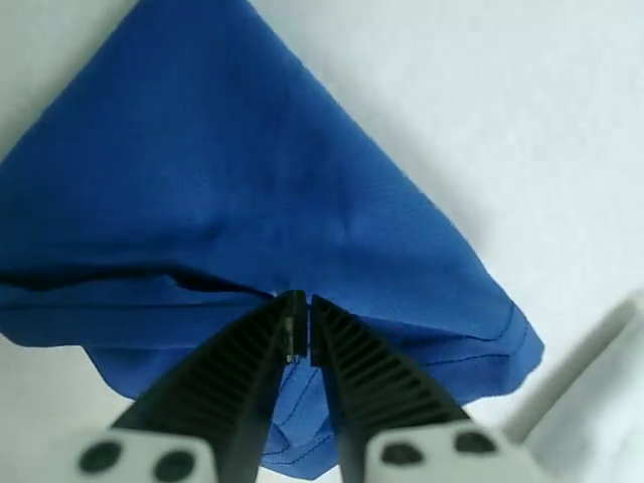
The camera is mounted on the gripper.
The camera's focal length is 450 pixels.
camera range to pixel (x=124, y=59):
14 cm
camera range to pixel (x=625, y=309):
18 cm
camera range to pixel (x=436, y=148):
16 cm
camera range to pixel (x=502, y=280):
18 cm
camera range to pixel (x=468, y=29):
15 cm
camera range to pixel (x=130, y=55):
14 cm
